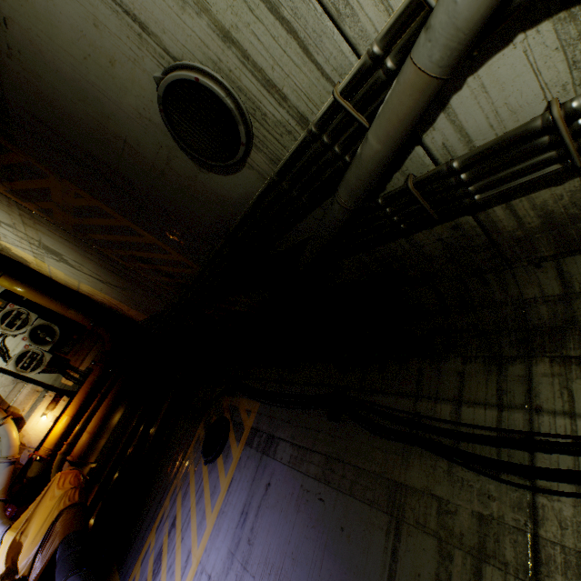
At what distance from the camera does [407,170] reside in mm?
2224

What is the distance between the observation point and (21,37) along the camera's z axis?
2.40 m

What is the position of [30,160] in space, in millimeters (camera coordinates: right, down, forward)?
(-3553, -1777, 3967)

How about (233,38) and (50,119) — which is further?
(50,119)

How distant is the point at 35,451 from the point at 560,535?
1266 centimetres

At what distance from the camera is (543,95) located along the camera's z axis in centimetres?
159

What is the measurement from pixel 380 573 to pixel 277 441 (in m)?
2.09

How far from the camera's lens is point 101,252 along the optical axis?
6055 mm

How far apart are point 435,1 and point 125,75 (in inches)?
90.5

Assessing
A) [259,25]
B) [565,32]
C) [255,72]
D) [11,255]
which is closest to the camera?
[565,32]

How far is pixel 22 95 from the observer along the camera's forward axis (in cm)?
296

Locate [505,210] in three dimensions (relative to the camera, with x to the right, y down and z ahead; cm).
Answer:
(164, -61, 223)

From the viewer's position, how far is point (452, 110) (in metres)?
1.80

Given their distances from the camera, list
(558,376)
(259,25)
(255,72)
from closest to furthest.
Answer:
(259,25), (255,72), (558,376)

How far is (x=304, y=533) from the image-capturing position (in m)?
3.23

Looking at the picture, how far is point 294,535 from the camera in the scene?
130 inches

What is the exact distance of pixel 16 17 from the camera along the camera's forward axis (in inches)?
89.2

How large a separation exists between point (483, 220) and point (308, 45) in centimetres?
182

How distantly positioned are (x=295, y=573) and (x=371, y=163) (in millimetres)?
4009

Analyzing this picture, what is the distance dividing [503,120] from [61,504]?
10.3 meters

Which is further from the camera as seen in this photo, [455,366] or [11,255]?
[11,255]

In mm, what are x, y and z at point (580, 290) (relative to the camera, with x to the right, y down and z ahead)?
(2426, -1, 2441)
